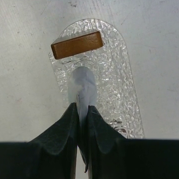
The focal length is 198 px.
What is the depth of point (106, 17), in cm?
29.7
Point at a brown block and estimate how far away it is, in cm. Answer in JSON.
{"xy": [77, 45], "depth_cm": 22.7}
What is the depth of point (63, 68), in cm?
31.9
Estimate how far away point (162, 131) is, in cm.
36.4
